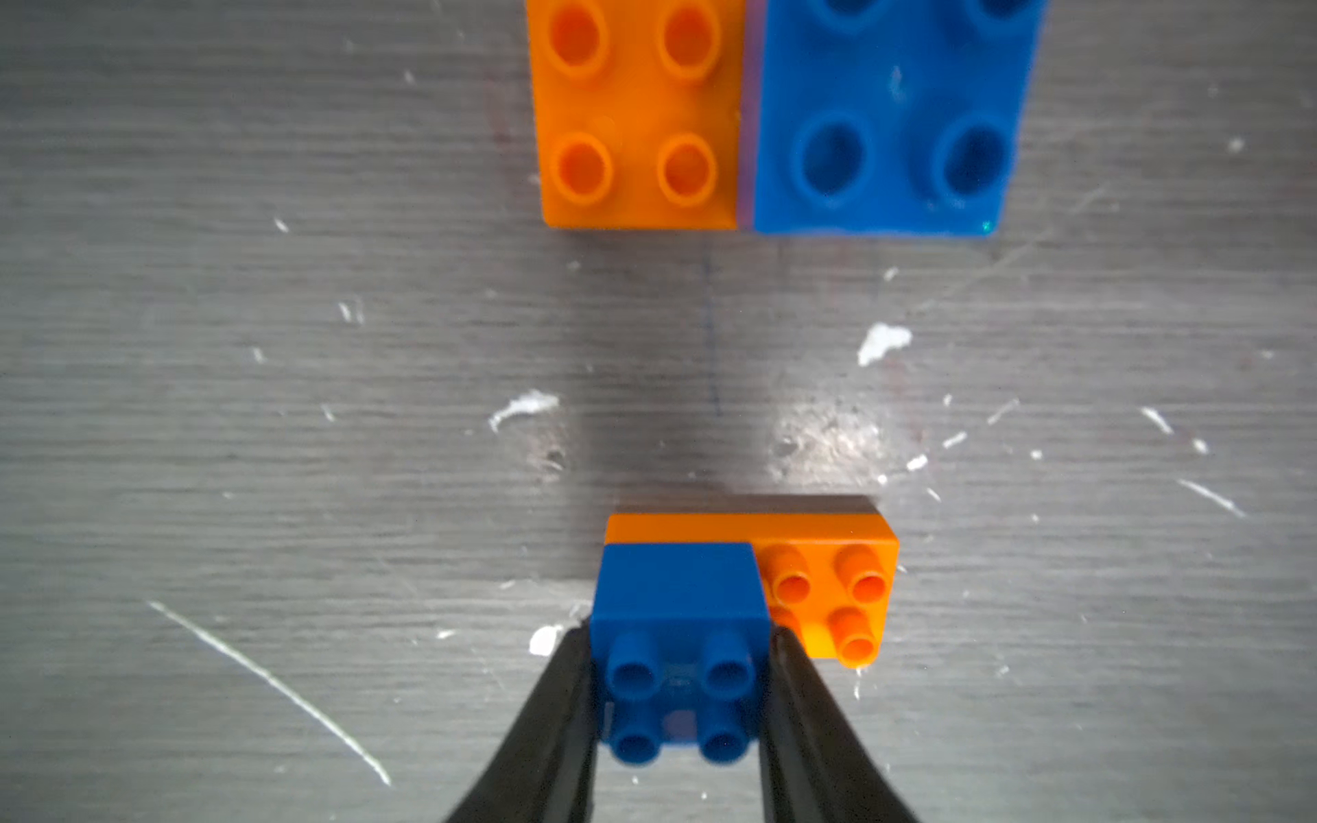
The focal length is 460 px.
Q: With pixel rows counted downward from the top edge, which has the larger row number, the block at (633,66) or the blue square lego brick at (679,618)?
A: the blue square lego brick
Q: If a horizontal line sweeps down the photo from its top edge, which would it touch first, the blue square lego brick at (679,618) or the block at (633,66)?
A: the block
